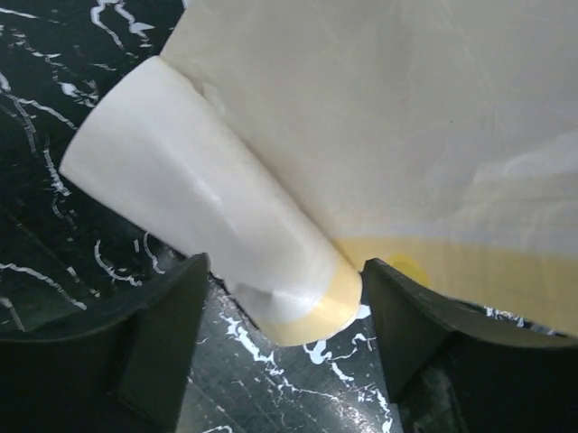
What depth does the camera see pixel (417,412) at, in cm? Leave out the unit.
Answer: 8.2
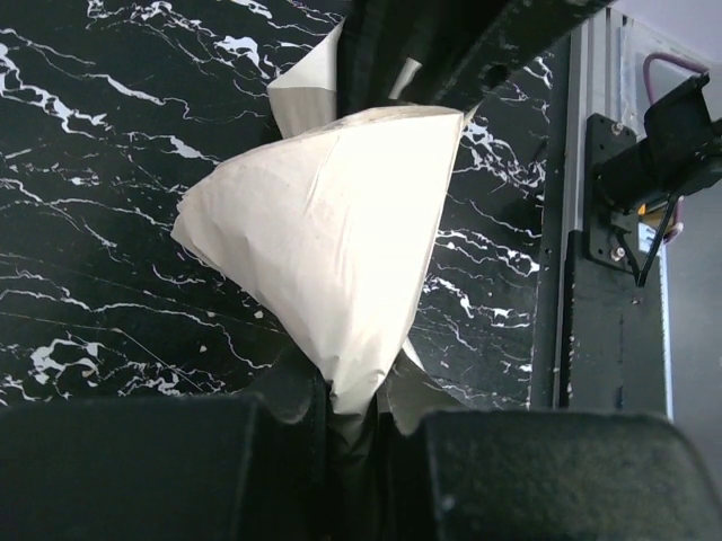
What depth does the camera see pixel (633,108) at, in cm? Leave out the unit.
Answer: 57.9
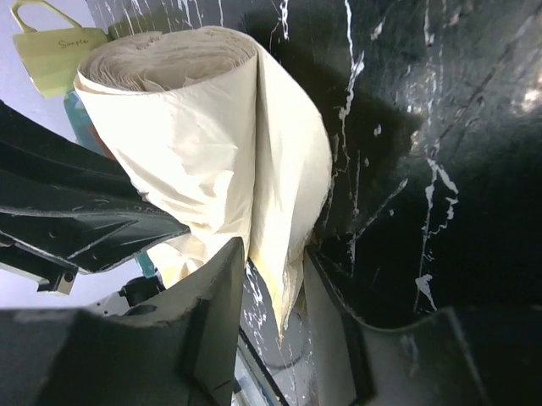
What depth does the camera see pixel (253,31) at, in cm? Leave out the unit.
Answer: 12.0
